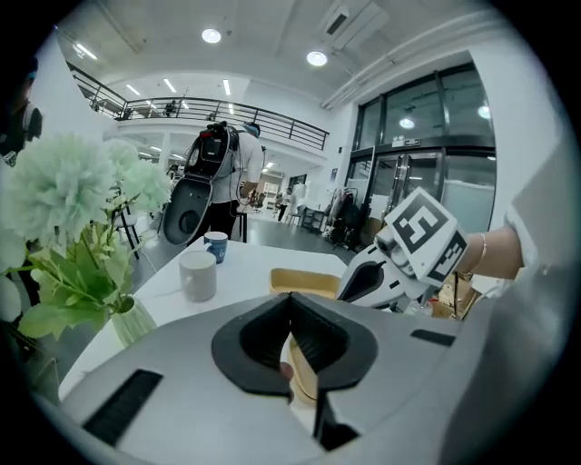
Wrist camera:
Q1. What's the distance to the point at <221, 118> from the camera position?
A1. About 3.14 m.

Q2. Estimate the distance between the camera and the point at <310, 207>.
A2. Roughly 4.32 m from the viewpoint.

Q3. what depth is the point at <266, 202> at
A3. It's 4.79 m away.

